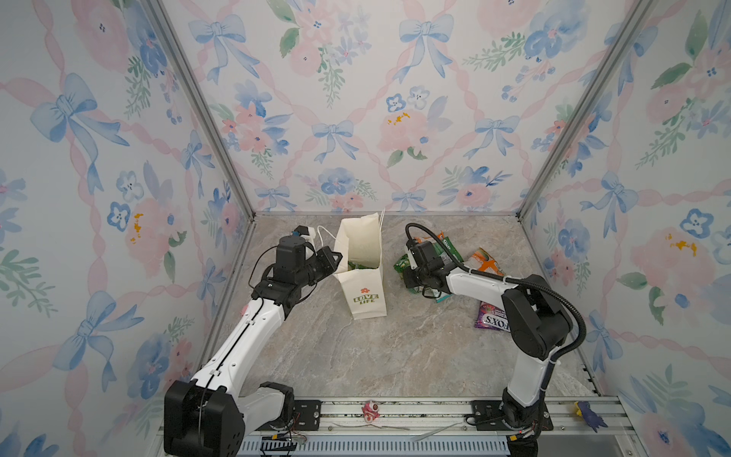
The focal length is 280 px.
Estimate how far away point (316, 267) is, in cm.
69.2
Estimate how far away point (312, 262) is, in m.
0.69
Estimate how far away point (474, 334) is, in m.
0.90
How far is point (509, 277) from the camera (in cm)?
56.5
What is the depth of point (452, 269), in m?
0.70
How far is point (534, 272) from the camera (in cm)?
104.9
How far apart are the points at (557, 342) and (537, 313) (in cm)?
6.1
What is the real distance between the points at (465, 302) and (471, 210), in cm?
47.6
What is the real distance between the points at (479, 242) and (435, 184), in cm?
29.2
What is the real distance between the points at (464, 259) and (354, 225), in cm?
46.9
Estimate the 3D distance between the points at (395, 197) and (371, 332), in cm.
57.9
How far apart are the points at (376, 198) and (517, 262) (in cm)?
60.9
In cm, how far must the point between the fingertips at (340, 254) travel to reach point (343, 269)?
4.4
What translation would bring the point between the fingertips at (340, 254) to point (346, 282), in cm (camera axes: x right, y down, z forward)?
2.2, 6.9, -6.0
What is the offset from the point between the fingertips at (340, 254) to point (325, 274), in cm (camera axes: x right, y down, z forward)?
-2.9, 4.5, -8.8
